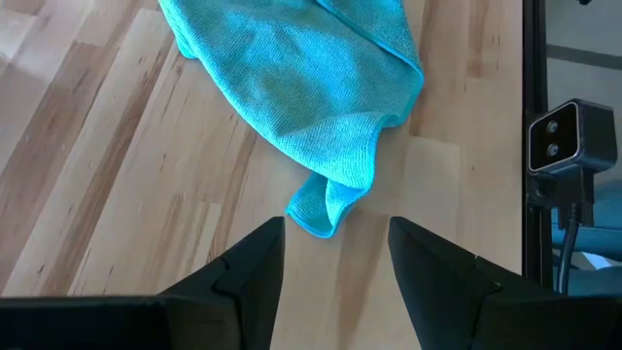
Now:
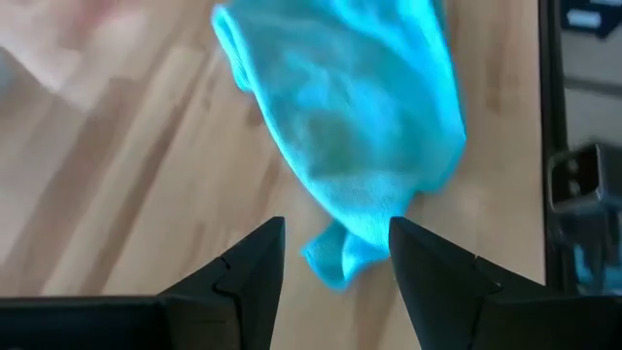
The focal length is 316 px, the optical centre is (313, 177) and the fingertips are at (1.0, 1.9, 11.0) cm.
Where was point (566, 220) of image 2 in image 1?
[543, 180]
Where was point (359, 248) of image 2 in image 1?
[340, 192]
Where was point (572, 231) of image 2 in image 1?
[550, 191]
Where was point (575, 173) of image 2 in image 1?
[553, 133]
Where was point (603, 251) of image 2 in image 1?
[577, 211]
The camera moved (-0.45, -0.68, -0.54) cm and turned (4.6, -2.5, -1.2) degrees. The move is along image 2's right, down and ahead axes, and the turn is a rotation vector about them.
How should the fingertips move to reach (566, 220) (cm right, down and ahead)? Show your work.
In image 1: (543, 180)
Lens distortion: small
Corrected for the turn = (543, 180) rotated by (-4.6, 2.5, 1.2) degrees = (566, 211)
Disparity in y = 211 − 220 = -9 px, too small to triangulate
Estimated depth ≈ 23.7 cm
Right of the camera ≈ 19.3 cm
Down from the camera ≈ 3.2 cm
Offset = (right, down, depth) − fingertips = (19.3, 3.2, 23.7) − (1.0, 1.9, 11.0) = (18.3, 1.3, 12.7) cm
Is that point where the fingertips would close? no
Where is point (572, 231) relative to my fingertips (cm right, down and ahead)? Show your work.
In image 1: (550, 191)
Lens distortion: small
Corrected for the turn = (550, 191) rotated by (-4.6, 2.5, 1.2) degrees = (574, 223)
Disparity in y = 223 − 231 = -8 px, too small to triangulate
Estimated depth ≈ 23.4 cm
Right of the camera ≈ 19.5 cm
Down from the camera ≈ 4.1 cm
Offset = (right, down, depth) − fingertips = (19.5, 4.1, 23.4) − (1.0, 1.9, 11.0) = (18.5, 2.2, 12.4) cm
Is that point where the fingertips would close? no
